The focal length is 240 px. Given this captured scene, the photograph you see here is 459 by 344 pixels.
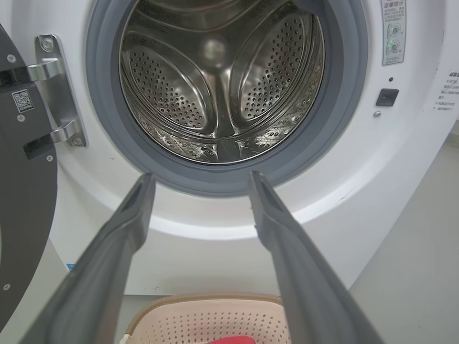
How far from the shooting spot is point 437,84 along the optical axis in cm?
28.4

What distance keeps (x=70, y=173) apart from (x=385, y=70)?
435 mm

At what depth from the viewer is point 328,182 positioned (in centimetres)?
38.5

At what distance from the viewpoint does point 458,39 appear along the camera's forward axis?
0.26 m

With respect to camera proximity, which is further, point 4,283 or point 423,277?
point 423,277

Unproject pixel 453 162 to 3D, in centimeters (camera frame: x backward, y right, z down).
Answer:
(-114.7, 103.5, -4.4)

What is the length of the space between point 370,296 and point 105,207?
2.069 feet

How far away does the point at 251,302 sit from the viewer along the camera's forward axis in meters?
0.42

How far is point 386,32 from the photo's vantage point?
266 millimetres

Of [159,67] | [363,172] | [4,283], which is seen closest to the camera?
[4,283]

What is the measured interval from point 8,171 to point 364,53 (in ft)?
1.33

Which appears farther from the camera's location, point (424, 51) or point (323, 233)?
point (323, 233)

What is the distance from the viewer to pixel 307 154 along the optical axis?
0.35m

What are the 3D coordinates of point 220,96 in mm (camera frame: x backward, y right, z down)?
(-675, -26, -221)

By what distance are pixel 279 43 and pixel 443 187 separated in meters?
0.89

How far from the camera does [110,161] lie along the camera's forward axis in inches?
13.15

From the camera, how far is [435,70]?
0.28 m
